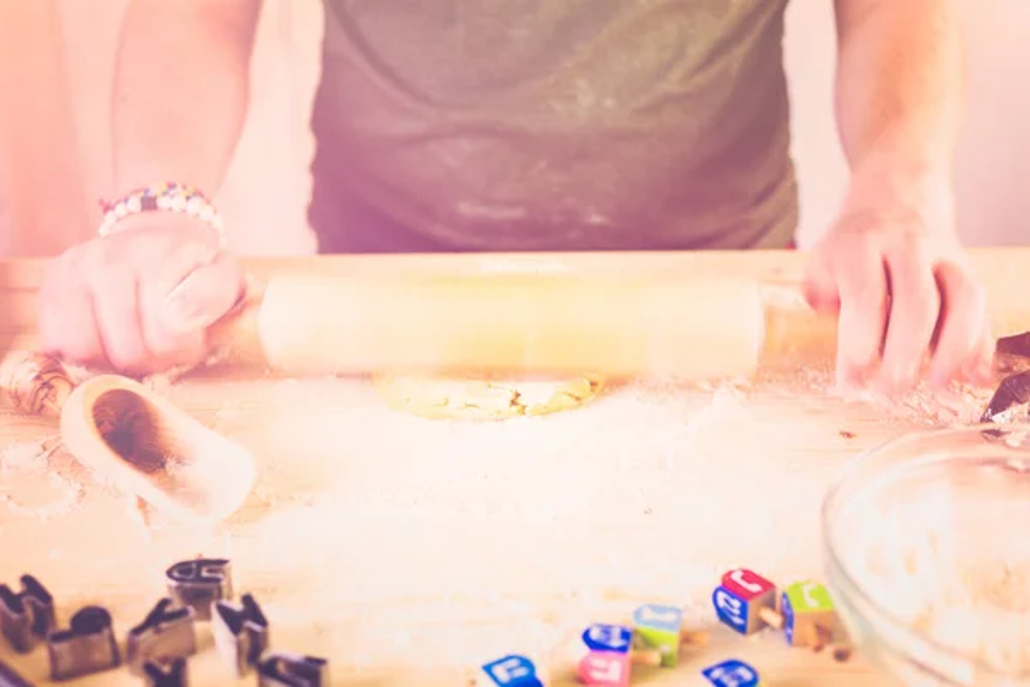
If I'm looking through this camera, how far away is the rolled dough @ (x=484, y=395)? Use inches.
approximately 33.2in
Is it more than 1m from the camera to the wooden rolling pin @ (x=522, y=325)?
no
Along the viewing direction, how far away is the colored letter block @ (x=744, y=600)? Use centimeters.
approximately 64.8cm
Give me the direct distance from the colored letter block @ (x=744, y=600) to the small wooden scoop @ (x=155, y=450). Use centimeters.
approximately 30.9cm
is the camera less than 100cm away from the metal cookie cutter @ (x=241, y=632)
yes
